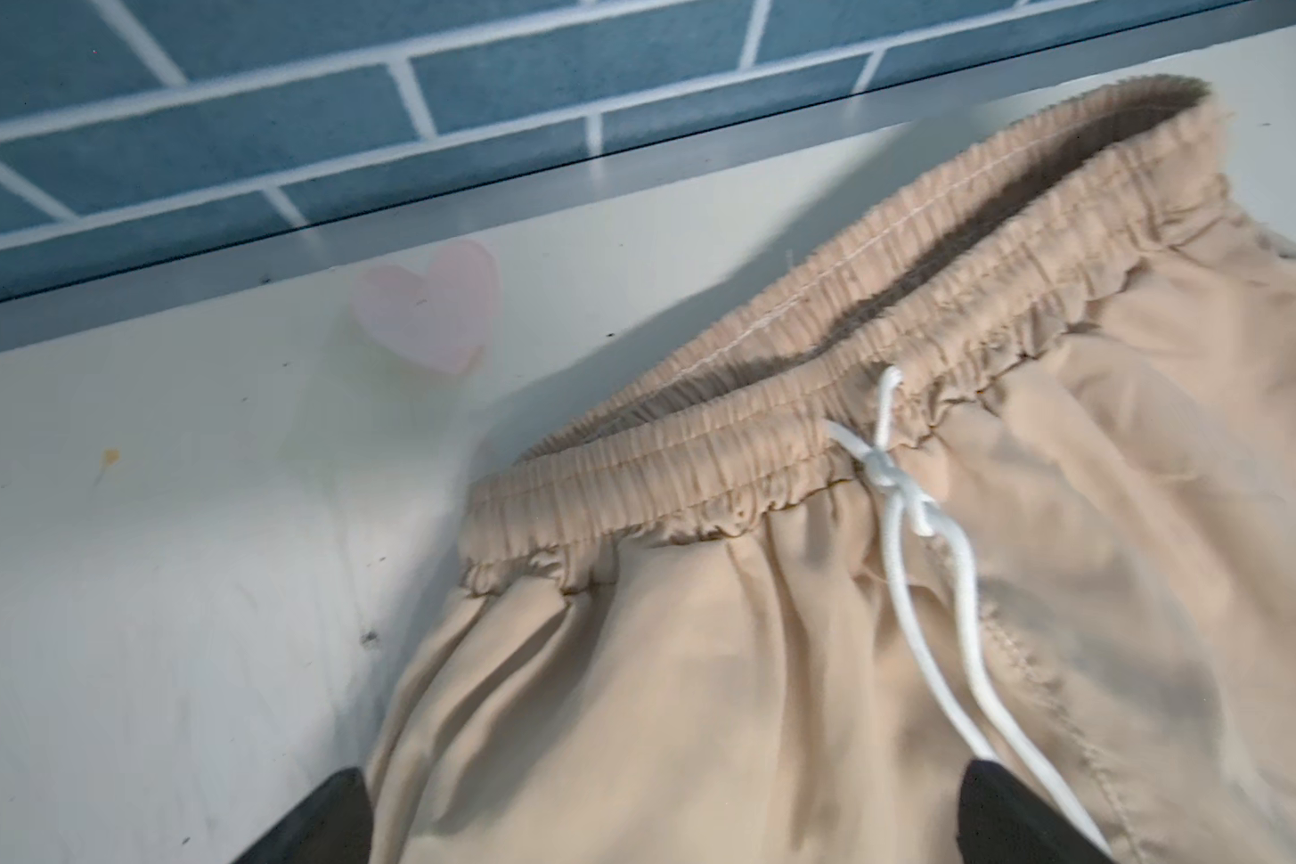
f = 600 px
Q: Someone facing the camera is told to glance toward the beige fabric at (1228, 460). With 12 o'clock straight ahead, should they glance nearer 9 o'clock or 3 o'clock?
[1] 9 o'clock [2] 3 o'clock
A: [1] 9 o'clock
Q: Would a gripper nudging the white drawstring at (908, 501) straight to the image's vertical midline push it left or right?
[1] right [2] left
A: [2] left
